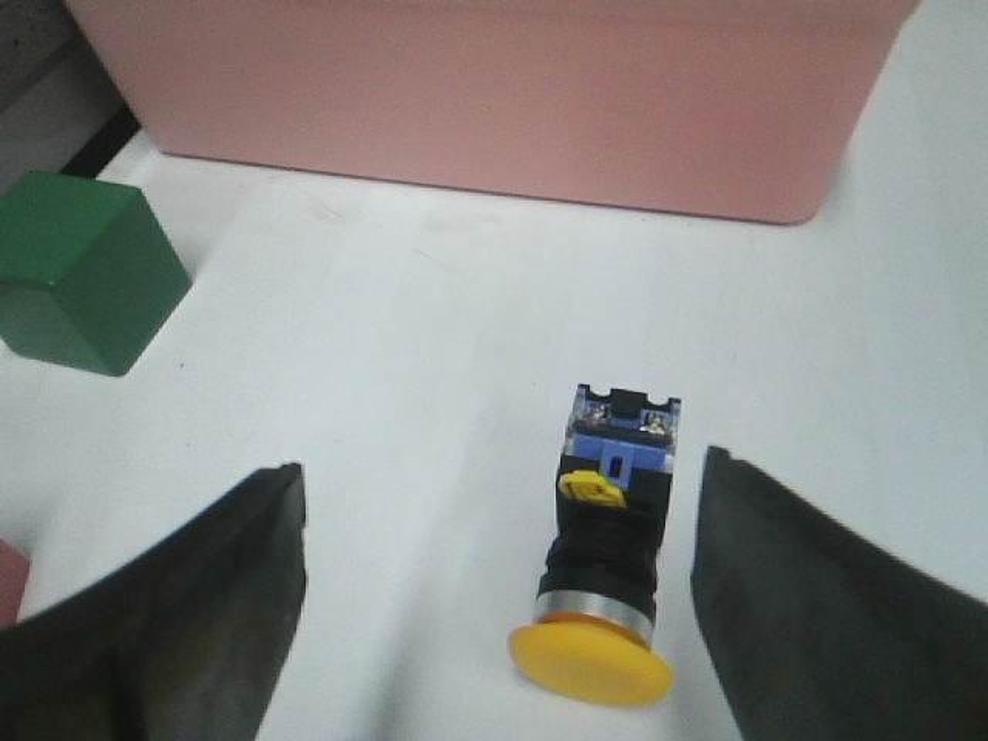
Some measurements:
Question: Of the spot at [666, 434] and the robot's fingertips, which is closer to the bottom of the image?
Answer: the robot's fingertips

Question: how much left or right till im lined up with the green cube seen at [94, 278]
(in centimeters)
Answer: left 13.0 centimeters

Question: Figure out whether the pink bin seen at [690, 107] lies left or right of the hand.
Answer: right

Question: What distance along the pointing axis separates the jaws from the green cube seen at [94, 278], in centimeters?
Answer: about 14.9 centimeters

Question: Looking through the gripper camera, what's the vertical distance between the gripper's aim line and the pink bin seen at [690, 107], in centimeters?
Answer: up 5.4 centimeters

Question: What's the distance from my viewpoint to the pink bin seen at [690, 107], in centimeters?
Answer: about 26.6 centimeters

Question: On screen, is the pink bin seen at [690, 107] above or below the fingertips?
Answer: above

